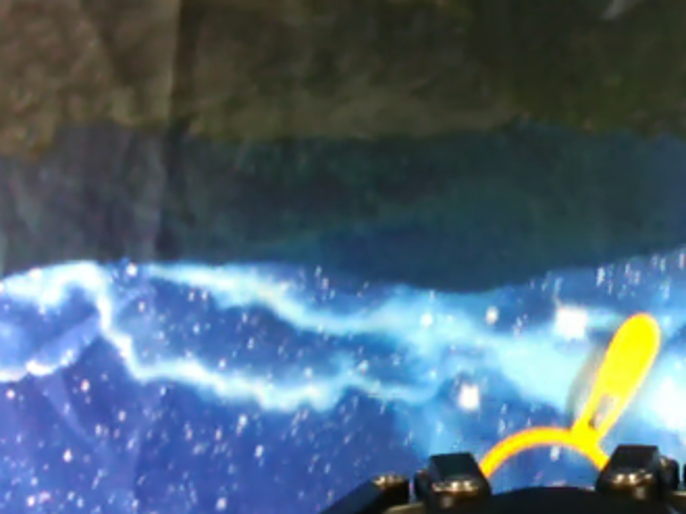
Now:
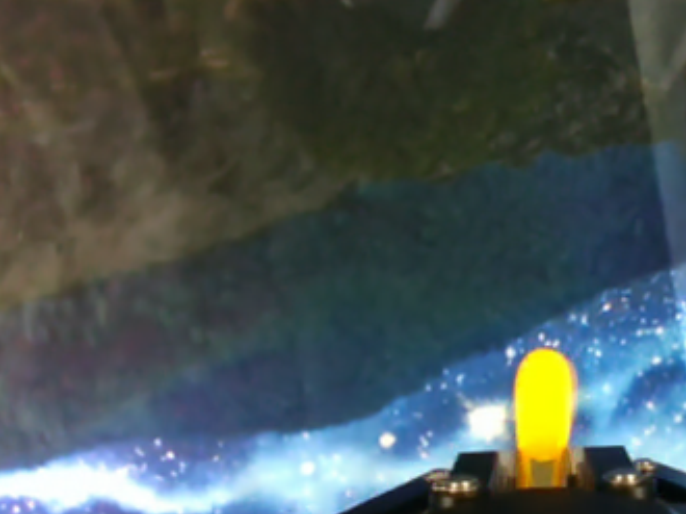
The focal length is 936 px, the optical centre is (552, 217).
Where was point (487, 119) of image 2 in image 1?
[630, 95]
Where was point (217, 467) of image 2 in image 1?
[358, 301]
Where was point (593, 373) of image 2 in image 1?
[659, 305]
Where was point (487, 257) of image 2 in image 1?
[602, 199]
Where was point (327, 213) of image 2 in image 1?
[492, 134]
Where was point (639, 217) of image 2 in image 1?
out of view
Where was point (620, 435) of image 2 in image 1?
[667, 358]
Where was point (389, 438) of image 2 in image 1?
[494, 313]
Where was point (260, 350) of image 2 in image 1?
[414, 224]
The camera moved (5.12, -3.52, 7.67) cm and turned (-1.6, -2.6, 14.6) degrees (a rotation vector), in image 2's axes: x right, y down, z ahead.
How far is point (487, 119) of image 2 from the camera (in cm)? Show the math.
In image 1: (630, 95)
Lens distortion: small
With the camera's turn undone = (630, 95) rotated by (1.6, 2.6, -14.6) degrees = (636, 47)
Disparity in x = 636 - 487 = 149 px
Pixels from centre = 636 - 552 = 84 px
Depth = (focal length * move right - pixels from centre * move ahead) / disparity = (936 * 5.12 - 84 * 7.67) / 149 = (4792.32 - 644.28) / 149 = 4148.04 / 149 = 27.8 cm
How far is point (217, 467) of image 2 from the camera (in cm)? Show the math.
In image 1: (358, 301)
Lens distortion: small
With the camera's turn undone = (358, 301) rotated by (1.6, 2.6, -14.6) degrees = (426, 315)
Disparity in x = 426 - 217 = 209 px
Pixels from centre = 426 - 552 = -126 px
Depth = (focal length * move right - pixels from centre * move ahead) / disparity = (936 * 5.12 - (-126) * 7.67) / 209 = (4792.32 - (-966.42)) / 209 = 5758.74 / 209 = 27.6 cm
